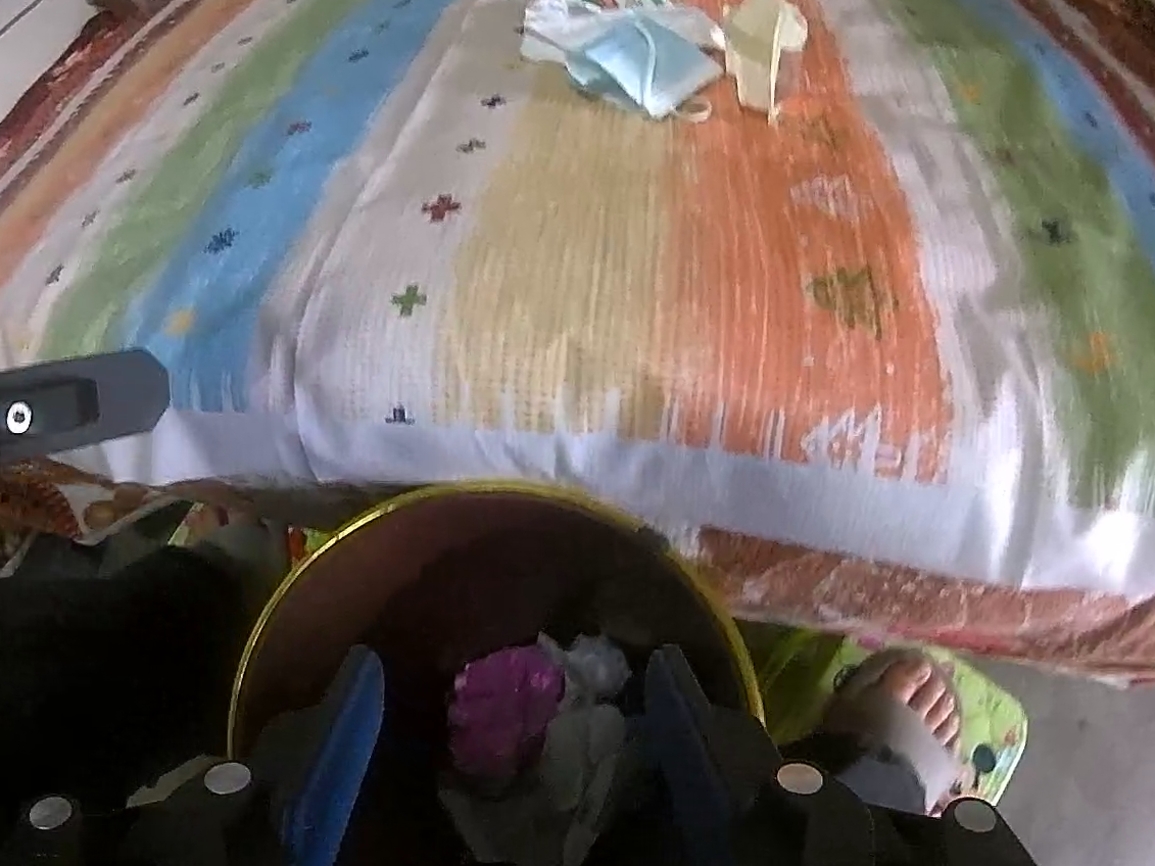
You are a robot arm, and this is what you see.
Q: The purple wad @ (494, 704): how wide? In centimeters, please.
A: About 7.8 cm, judging by the image.
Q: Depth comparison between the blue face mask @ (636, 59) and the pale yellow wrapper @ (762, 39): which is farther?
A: Probably the blue face mask.
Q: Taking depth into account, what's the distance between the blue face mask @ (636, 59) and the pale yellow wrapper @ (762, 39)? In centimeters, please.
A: 7.9 cm
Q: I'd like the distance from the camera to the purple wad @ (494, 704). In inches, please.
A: Somewhere near 17.8 in.
